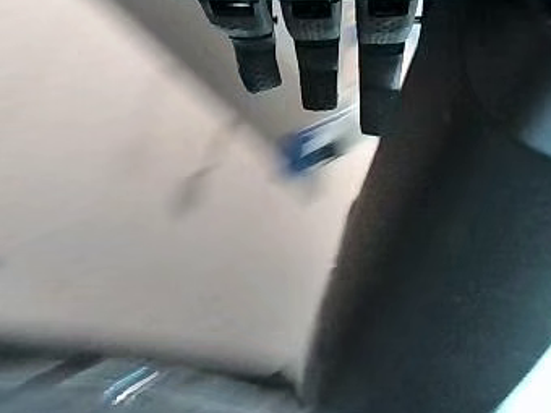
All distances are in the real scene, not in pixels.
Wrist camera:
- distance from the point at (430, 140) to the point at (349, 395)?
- Around 4.6 cm.
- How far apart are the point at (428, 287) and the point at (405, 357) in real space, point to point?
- Straight line: 1.4 cm.
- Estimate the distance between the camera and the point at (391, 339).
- The camera is 7.2 cm from the point at (391, 339).
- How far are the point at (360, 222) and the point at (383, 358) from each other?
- About 2.1 cm apart.
